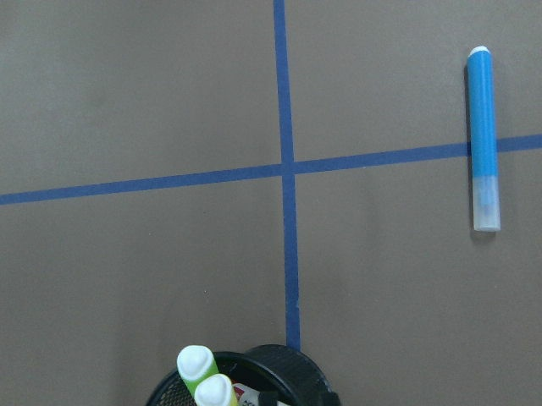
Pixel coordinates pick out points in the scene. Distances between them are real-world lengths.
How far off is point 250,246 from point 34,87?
11.40 inches

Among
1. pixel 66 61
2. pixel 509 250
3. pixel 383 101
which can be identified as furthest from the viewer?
pixel 66 61

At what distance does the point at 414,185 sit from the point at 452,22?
136 millimetres

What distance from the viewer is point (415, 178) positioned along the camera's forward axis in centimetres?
28.4

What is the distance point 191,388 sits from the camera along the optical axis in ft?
0.55

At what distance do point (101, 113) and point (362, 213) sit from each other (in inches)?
10.18

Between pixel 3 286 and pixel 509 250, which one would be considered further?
pixel 3 286

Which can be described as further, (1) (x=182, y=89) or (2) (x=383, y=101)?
(1) (x=182, y=89)

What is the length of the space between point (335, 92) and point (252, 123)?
72 millimetres

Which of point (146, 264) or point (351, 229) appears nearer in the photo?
point (351, 229)

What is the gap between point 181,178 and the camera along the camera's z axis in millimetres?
332

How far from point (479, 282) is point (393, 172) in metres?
0.09

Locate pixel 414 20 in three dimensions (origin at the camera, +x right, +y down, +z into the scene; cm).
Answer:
(11.5, -14.7, 31.3)

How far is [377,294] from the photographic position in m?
0.27

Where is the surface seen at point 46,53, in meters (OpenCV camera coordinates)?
(-0.234, -0.158, 0.408)

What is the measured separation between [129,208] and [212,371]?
0.20 meters

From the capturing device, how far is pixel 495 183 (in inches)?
10.28

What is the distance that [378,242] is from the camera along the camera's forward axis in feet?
0.92

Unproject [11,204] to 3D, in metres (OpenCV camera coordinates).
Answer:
(-0.246, 0.000, 0.371)

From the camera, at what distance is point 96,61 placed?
1.272 ft

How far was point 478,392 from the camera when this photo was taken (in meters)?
0.24

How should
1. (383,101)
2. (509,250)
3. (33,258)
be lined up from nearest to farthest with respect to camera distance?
(509,250) → (383,101) → (33,258)

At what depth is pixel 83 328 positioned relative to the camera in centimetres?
32.1
